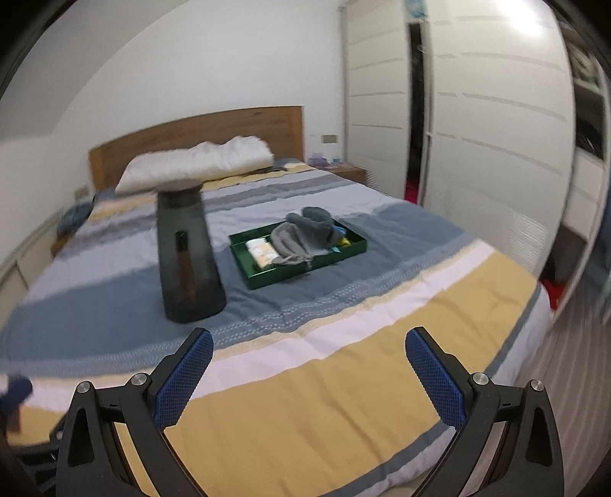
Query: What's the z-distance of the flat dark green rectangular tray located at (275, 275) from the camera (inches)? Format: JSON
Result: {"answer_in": 21.9}
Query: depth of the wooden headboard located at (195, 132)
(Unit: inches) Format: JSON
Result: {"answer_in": 61.0}
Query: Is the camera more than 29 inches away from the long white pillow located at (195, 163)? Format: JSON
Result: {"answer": true}
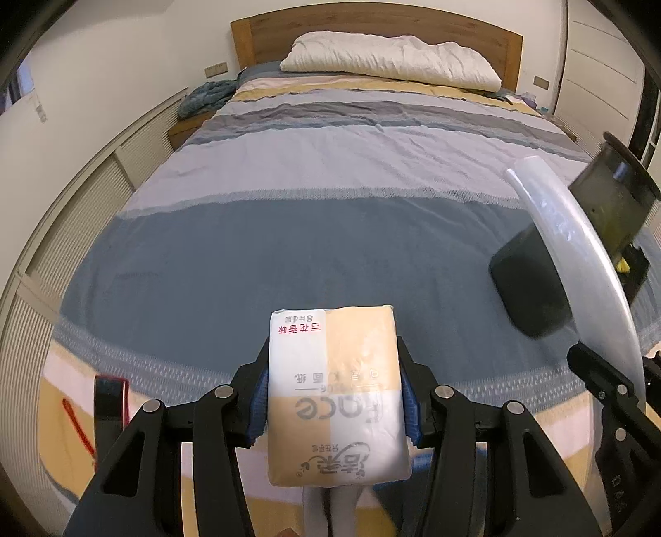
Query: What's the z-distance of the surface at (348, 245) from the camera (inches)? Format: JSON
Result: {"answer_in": 12.7}
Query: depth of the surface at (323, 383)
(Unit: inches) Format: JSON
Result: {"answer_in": 3.0}
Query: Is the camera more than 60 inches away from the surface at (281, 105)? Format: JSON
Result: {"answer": false}
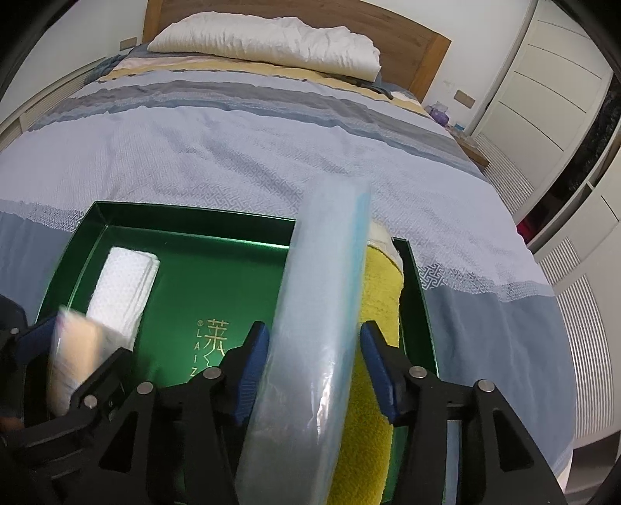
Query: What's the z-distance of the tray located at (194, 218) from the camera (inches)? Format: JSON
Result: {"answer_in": 6.4}
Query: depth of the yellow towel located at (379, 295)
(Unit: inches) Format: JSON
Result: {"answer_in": 5.3}
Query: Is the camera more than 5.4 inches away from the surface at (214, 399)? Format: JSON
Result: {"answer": false}
